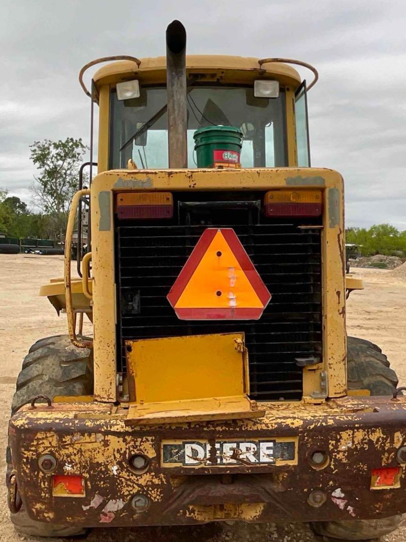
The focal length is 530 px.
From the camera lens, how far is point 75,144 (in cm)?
3816

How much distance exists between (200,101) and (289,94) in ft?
2.10

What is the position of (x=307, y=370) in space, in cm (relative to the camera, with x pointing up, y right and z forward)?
(-49, 52, 263)

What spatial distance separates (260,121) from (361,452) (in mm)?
2371

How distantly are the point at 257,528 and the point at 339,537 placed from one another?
19.6 inches

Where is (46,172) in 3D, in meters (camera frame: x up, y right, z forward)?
(7.05, -11.30, 38.23)

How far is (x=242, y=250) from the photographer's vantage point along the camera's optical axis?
253 cm

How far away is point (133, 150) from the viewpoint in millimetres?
3621

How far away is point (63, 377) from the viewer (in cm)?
308

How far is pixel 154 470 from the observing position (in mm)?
2190

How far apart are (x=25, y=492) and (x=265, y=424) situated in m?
1.06

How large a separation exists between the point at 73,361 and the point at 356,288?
190 centimetres

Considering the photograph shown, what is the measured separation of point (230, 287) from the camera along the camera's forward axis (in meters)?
2.51

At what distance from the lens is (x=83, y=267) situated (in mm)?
3090

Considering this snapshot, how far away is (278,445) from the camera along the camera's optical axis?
2.21 m

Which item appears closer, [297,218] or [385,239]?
[297,218]

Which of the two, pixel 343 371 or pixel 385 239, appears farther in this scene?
pixel 385 239

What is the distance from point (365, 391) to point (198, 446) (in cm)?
114

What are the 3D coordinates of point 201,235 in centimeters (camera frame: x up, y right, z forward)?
(17, -1, 253)

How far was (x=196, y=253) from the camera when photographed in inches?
98.8

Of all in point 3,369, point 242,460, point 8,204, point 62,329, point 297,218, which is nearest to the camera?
point 242,460

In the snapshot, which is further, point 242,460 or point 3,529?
point 3,529

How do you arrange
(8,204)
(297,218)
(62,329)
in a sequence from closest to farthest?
1. (297,218)
2. (62,329)
3. (8,204)
